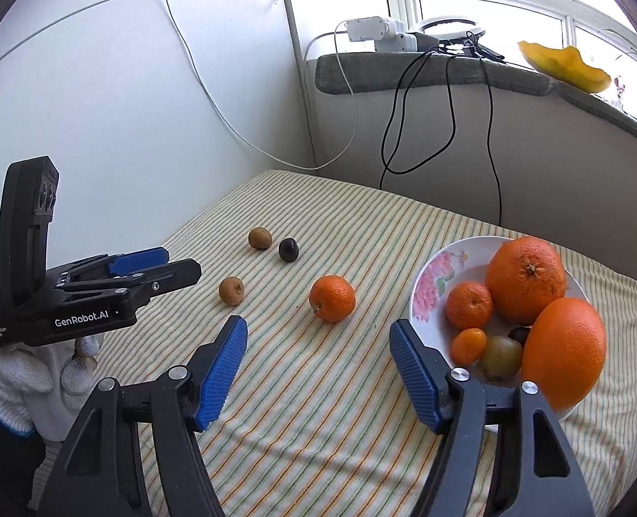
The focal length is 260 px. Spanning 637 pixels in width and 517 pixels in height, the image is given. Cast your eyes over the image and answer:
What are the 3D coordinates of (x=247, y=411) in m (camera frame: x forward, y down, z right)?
(0.160, 0.111, -0.051)

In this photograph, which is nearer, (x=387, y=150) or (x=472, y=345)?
(x=472, y=345)

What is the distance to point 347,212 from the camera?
1.054 ft

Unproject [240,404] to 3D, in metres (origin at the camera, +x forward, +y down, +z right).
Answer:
(0.165, 0.108, -0.057)

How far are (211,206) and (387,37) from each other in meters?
0.42

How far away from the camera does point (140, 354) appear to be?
0.20m

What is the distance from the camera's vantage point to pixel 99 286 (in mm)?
111

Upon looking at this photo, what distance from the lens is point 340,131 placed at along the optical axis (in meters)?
0.47

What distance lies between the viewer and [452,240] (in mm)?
258

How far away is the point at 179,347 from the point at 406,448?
20.5 centimetres

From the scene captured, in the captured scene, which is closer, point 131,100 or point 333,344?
point 333,344

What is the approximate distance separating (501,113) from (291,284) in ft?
1.25

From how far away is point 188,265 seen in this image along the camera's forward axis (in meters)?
0.17

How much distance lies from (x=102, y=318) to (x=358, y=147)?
482mm

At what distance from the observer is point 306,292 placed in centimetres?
24.1

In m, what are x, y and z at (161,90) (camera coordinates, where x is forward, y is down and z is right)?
(0.257, -0.233, -0.218)

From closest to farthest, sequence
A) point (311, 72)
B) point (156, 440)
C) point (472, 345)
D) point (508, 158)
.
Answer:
point (156, 440) → point (472, 345) → point (508, 158) → point (311, 72)

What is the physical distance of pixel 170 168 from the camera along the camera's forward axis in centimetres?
32.2

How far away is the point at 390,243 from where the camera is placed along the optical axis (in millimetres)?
268

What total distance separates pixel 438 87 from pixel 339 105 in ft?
0.64

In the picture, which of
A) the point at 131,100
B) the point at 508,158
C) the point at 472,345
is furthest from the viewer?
the point at 508,158

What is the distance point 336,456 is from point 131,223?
0.37 m

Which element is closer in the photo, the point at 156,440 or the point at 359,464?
the point at 156,440
